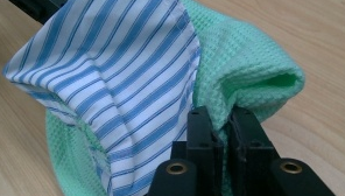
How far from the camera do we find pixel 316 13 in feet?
0.828

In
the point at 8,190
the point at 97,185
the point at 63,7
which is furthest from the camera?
the point at 8,190

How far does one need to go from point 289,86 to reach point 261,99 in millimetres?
11

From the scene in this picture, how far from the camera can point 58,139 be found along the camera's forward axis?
0.554 feet

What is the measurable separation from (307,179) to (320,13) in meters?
0.251

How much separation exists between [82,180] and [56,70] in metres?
0.068

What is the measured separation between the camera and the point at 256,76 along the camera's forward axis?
0.297 ft

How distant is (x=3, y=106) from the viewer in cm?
20.6

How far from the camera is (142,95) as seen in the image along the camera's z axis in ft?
0.370

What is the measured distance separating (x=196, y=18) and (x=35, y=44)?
0.074 m

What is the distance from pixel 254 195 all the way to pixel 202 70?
54mm

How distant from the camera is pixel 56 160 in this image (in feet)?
0.550

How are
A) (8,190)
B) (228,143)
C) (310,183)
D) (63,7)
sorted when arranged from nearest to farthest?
(310,183) < (228,143) < (63,7) < (8,190)

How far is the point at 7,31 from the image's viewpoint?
0.860 ft

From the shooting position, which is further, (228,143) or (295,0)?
(295,0)

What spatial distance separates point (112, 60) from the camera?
121 mm

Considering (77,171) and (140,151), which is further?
(77,171)

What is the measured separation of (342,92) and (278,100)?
137 millimetres

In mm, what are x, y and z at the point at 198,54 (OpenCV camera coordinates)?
(12, -19, 111)

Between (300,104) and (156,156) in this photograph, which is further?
(300,104)

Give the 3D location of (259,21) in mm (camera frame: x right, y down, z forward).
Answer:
(87, -77, 250)

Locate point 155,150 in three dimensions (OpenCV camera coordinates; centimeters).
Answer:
(-0.7, 2.1, 10.2)

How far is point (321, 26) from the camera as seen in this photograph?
24.0 cm
